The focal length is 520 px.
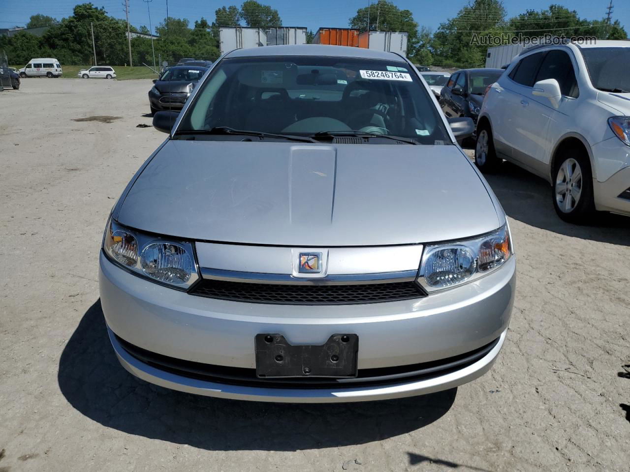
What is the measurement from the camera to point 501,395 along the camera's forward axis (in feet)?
8.20

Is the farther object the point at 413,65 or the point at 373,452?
the point at 413,65

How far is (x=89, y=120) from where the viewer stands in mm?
13508

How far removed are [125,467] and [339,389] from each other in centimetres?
91

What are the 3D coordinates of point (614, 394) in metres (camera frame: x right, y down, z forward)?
(1.46, 0.77, 2.51)

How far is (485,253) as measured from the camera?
2113mm

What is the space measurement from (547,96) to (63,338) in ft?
15.9

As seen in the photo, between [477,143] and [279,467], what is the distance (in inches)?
252

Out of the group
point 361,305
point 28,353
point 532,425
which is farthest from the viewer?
point 28,353

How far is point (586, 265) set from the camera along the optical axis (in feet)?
13.5

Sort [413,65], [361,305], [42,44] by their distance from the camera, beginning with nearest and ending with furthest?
[361,305], [413,65], [42,44]

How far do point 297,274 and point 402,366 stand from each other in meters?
0.55

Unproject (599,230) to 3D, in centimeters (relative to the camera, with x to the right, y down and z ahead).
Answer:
(272, -5, 495)

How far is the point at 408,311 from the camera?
1.90m

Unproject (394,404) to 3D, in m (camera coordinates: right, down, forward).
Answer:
(0.38, 0.80, 2.45)

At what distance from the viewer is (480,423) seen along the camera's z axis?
231 centimetres

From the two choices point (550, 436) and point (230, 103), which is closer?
point (550, 436)

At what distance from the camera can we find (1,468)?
201 cm

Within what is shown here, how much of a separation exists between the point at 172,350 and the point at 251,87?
6.58ft

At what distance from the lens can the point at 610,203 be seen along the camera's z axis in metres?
4.60

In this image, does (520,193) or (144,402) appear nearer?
(144,402)

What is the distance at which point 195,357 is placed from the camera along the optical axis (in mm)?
1928

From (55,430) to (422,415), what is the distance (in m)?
1.61
